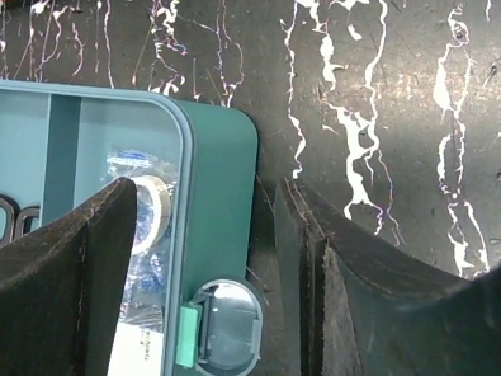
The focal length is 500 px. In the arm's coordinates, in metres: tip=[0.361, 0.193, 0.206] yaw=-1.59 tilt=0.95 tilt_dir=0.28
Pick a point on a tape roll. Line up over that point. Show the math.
Tape roll: at (150, 183)
Where the gripper would land: (320, 161)
Gap right in the image ~ -0.060 m
Gap up in the image ~ -0.007 m
Image right, in the arm's axes = (cos(yaw), sin(yaw)) = (cos(-1.59), sin(-1.59)) = (-0.019, -1.000)
Image up, in the arm's axes = (-sin(yaw), cos(yaw)) = (1.000, -0.019)
Move = gap right * image right + gap up * image up = -0.060 * (-0.019, -1.000) + (-0.007) * (1.000, -0.019) = (-0.006, 0.060) m
New position = tip + move = (0.361, 0.193) + (-0.006, 0.060) = (0.355, 0.253) m
Distance to move = sqrt((-0.006)**2 + 0.060**2) = 0.060 m
Lined up before moving (within 0.02 m)? 0.060 >= 0.02, so no
